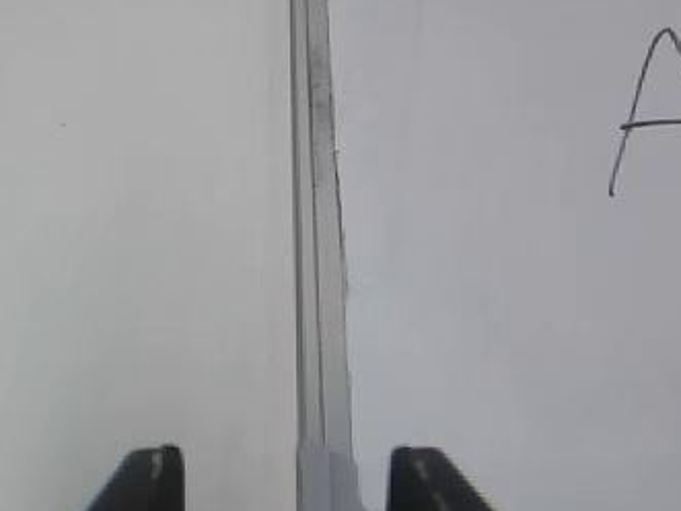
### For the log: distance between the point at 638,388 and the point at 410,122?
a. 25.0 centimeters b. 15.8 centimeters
b.

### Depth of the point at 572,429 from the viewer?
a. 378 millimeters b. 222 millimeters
a.

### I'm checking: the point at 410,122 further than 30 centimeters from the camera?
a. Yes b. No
a.

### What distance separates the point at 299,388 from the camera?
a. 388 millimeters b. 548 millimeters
a.

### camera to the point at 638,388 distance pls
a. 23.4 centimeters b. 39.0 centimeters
b.

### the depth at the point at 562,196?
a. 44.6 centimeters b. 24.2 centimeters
a.

